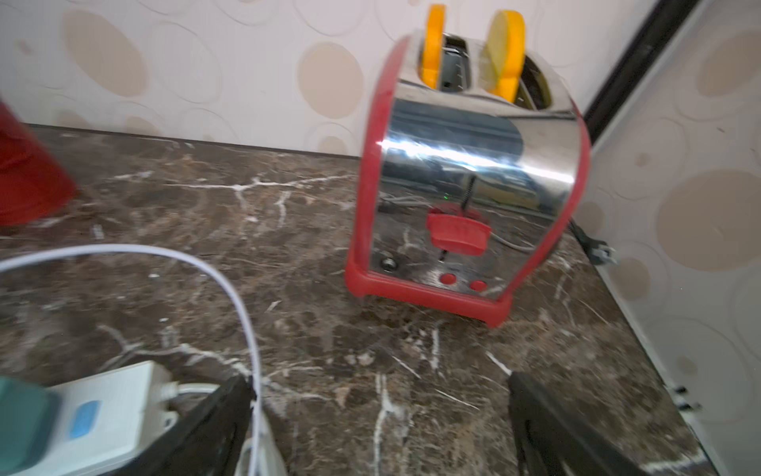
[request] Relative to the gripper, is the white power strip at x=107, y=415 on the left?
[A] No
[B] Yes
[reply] B
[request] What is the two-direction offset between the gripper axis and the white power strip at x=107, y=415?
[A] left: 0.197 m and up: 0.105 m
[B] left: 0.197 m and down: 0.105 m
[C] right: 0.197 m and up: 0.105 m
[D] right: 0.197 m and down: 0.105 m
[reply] B
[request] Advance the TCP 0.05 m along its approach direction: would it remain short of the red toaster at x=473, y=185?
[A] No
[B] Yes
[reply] B
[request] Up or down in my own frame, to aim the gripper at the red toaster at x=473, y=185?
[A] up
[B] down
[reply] A
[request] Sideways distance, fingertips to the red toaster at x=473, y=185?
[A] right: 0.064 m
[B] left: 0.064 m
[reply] A
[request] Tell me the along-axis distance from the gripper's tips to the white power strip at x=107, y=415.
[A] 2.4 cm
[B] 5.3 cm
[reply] B
